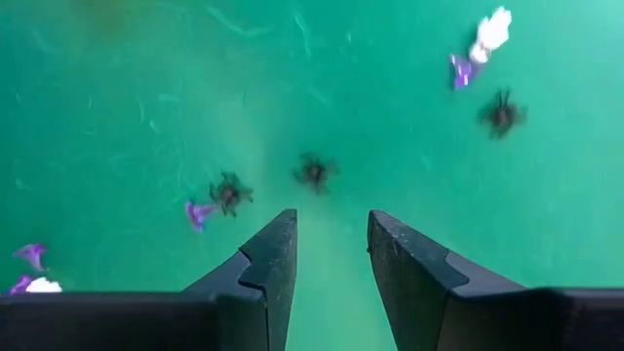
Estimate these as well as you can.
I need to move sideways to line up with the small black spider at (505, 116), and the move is 132 mm right.
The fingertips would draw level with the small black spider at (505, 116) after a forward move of 135 mm.
